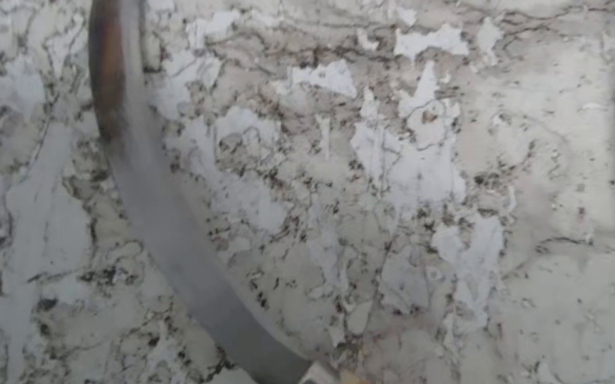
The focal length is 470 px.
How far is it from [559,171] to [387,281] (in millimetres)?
71

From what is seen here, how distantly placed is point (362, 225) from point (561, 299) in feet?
0.226

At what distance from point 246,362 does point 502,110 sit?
11.4cm

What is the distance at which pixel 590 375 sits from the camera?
0.151 metres

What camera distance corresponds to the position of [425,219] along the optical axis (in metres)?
0.155

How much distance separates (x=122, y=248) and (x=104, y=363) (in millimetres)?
30

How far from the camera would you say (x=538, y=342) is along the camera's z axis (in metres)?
0.151

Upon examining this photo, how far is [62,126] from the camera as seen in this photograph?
153 mm

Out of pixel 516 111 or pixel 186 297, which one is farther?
pixel 516 111

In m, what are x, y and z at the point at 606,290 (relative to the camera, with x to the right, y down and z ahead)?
(0.099, 0.030, 0.155)

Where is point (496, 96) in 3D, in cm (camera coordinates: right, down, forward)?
(6.8, -3.2, 16.3)

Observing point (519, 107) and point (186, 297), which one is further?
point (519, 107)

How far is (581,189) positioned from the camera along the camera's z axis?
160 millimetres

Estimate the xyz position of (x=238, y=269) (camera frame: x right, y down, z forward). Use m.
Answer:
(-0.020, 0.022, 0.149)

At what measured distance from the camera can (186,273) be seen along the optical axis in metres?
0.143

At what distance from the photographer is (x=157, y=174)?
0.476 feet

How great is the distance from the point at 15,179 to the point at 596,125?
0.638 ft

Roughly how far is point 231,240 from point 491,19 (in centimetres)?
11.9

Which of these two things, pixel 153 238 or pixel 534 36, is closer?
pixel 153 238

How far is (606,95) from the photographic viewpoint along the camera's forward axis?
166 millimetres

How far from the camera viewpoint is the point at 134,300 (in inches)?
5.76
